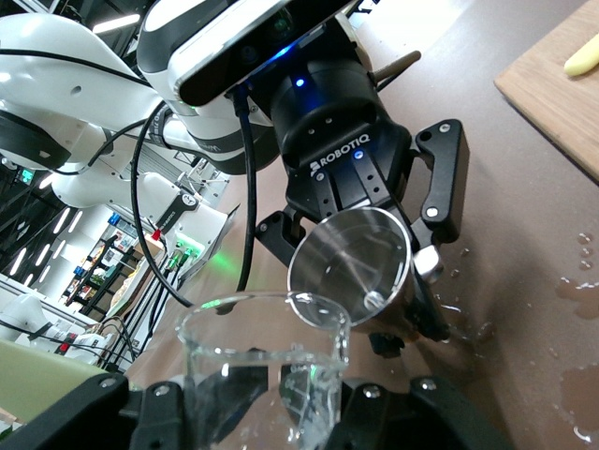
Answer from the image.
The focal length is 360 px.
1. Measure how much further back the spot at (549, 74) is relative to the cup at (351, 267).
The spot at (549, 74) is farther by 4.3 in.
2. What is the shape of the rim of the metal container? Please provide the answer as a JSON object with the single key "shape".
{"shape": "circular"}
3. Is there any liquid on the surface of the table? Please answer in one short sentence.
Yes, there is liquid on the surface of the table.
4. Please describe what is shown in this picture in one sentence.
A robotic arm with a black gripper holds a metal cup beside a clear glass vessel above a brown table, with another white robotic arm and shelves in the background.
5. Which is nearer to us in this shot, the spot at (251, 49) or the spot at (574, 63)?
It's the spot at (251, 49).
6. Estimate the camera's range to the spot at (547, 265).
7.9 in from the camera.
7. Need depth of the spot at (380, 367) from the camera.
It's roughly 10.0 in from the lens.
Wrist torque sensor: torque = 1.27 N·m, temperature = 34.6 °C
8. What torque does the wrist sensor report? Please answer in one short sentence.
The wrist sensor reports a torque of 1.27 N·m.
